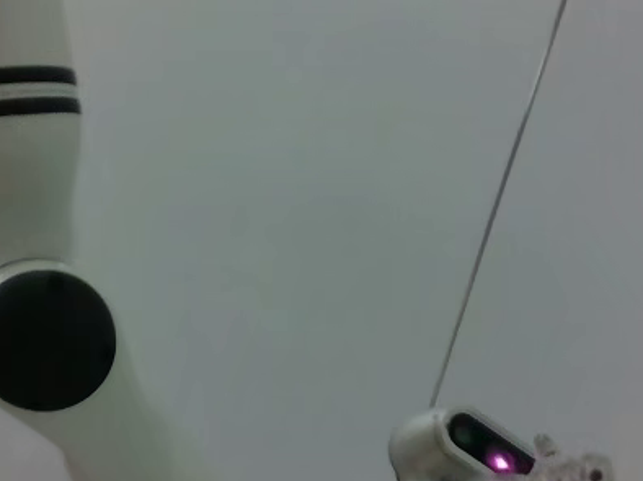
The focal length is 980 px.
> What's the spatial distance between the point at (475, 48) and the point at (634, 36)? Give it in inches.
4.8 inches.
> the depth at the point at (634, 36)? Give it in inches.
30.2 inches.
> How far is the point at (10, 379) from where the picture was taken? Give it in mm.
383 millimeters.
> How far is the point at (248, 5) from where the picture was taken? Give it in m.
0.741 meters.
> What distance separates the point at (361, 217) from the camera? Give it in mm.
725 millimeters.
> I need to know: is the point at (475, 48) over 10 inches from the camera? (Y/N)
Y.
